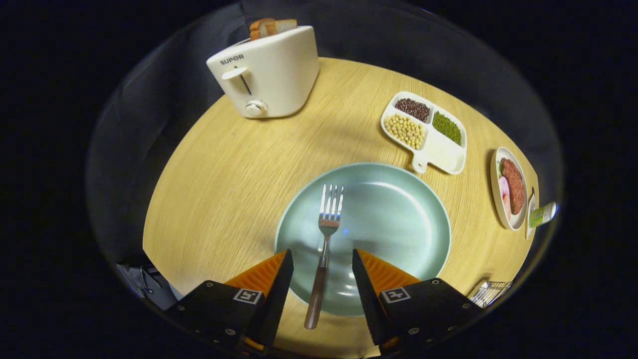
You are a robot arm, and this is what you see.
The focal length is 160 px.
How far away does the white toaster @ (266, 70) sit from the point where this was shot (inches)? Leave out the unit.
5.8
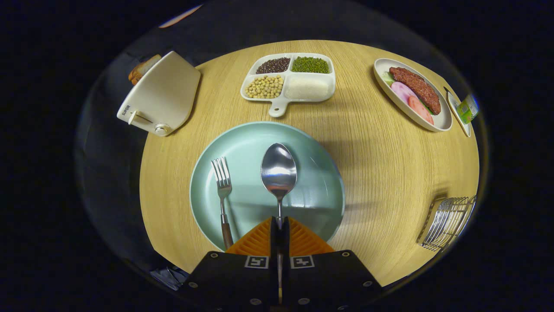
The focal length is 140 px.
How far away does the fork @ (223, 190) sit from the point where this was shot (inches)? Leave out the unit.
7.5
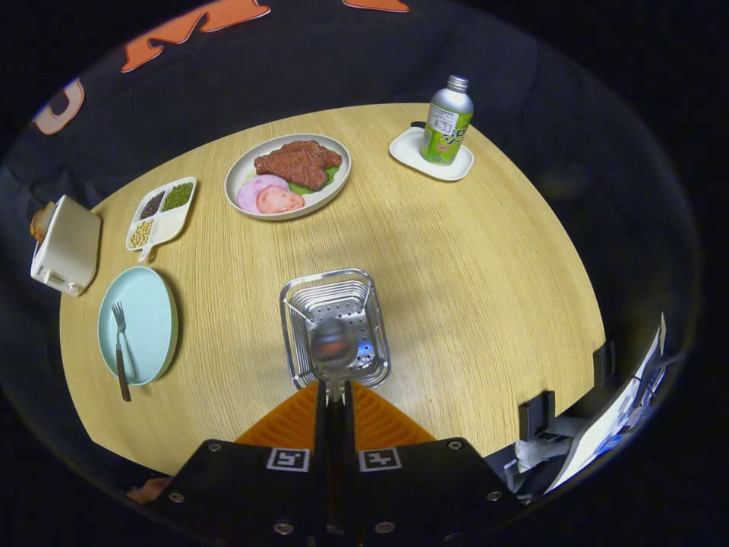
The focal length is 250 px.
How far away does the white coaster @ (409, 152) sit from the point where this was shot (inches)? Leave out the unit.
14.1
